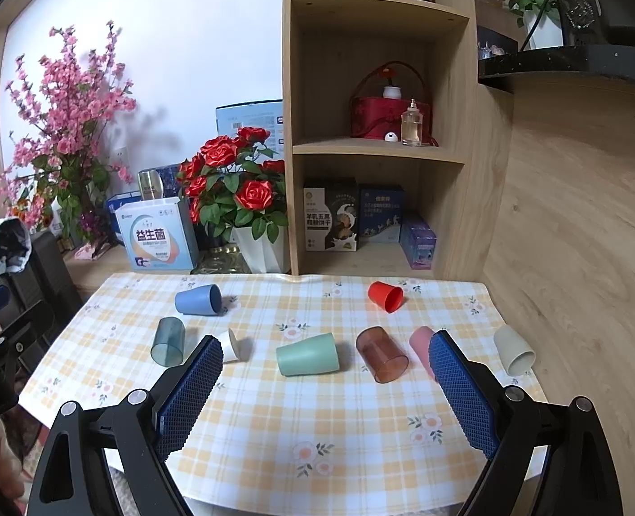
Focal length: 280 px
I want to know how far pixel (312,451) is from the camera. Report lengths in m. 0.354m.
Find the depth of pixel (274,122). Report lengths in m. 0.818m.
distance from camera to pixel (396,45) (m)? 0.696m.
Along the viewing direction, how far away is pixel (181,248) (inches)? 32.8in.
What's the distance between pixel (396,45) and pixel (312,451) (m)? 1.093m.
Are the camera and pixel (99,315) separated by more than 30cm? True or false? True.
